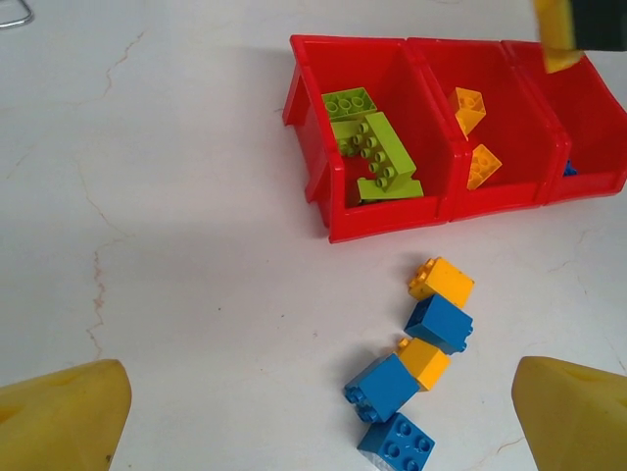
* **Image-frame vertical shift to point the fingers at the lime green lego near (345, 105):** up
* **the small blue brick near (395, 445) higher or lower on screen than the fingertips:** lower
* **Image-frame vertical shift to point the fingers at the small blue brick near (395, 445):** down
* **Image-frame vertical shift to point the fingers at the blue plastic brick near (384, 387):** down
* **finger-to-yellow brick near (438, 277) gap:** 253 millimeters
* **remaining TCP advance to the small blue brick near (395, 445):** 97 millimeters
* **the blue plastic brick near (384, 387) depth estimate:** 275 millimeters
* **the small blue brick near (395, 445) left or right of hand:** right
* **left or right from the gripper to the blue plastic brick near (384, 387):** right
